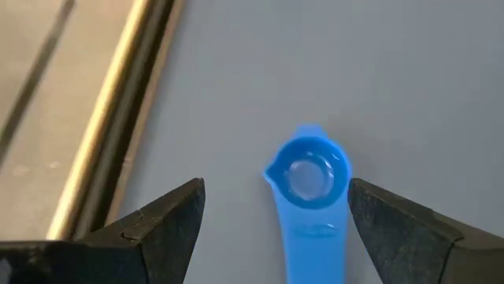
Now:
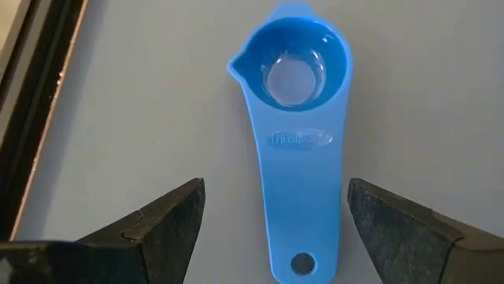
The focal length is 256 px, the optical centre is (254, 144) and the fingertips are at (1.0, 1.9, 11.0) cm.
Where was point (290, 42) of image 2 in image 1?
[307, 152]
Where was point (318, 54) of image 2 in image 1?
[327, 162]
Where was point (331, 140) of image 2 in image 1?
[338, 231]
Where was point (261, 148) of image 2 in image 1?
[286, 235]
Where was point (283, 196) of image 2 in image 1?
[303, 272]
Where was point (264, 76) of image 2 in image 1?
[287, 179]
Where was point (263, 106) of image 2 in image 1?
[289, 204]
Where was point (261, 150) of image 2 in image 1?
[287, 236]
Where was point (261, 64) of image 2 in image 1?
[285, 170]
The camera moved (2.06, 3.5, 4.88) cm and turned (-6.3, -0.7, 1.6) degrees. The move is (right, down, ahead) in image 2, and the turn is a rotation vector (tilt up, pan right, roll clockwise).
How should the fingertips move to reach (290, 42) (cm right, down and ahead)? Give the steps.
Match in image 1: (307, 152)
Lens distortion: small
With the camera's turn undone = (307, 152) rotated by (6.3, 0.7, -1.6) degrees = (310, 122)
Shift in y = 122 − 42 = 80 px
Pixels from centre = 122 − 144 = -22 px
Depth = (focal length × move down − pixels from centre × move ahead) / shift = (256 × 3.5 − (-22) × 4.88) / 80 = (896 − (-107.36)) / 80 = 1003.36 / 80 = 12.5 cm
Right of the camera = (x − centre x) × depth / focal length = (290 − 254) × 12.5 / 256 = 1.8 cm
Down from the camera = (y − centre y) × depth / focal length = (42 − 144) × 12.5 / 256 = -5.0 cm
Offset = (right, down, depth) − fingertips = (1.8, -5.0, 12.5) − (1.0, 1.9, 11.0) = (0.8, -6.9, 1.5) cm
Would the fingertips close on that exact spot? no
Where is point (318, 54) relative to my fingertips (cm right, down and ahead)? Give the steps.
Match in image 1: (327, 162)
Lens distortion: small
With the camera's turn undone = (327, 162) rotated by (6.3, 0.7, -1.6) degrees = (330, 132)
Shift in y = 132 − 54 = 78 px
Pixels from centre = 132 − 144 = -12 px
Depth = (focal length × move down − pixels from centre × move ahead) / shift = (256 × 3.5 − (-12) × 4.88) / 78 = (896 − (-58.56)) / 78 = 954.56 / 78 = 12.2 cm
Right of the camera = (x − centre x) × depth / focal length = (318 − 254) × 12.2 / 256 = 3.0 cm
Down from the camera = (y − centre y) × depth / focal length = (54 − 144) × 12.2 / 256 = -4.3 cm
Offset = (right, down, depth) − fingertips = (3.0, -4.3, 12.2) − (1.0, 1.9, 11.0) = (2.0, -6.2, 1.2) cm
Would the fingertips close on that exact spot? no
